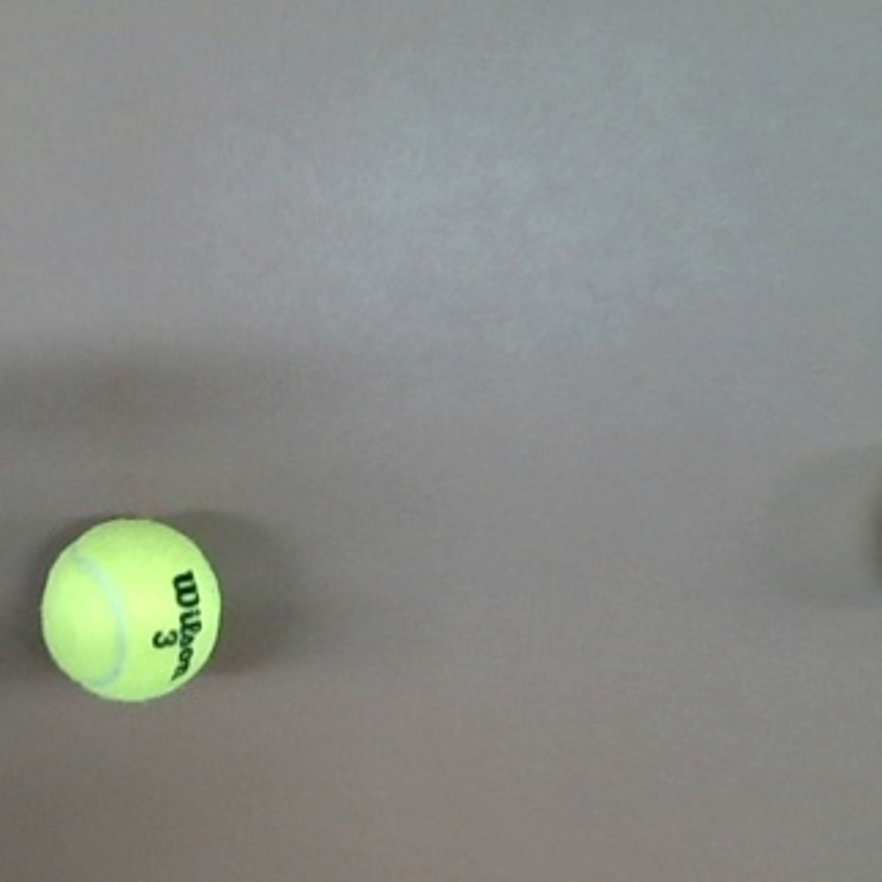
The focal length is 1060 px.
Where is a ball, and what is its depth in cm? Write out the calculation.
Pixel: (132, 608)
Edges: (39, 609), (221, 609)
Size in pixels = 221 − 39 = 182 px
Real size ≈ 6.7 cm
Distance from the camera = focal length × real size ÷ size in pixels = 1060 × 6.7 ÷ 182 = 39.0 cm
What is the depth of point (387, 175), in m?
0.395
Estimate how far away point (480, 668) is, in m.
0.444
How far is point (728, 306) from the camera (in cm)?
40.7
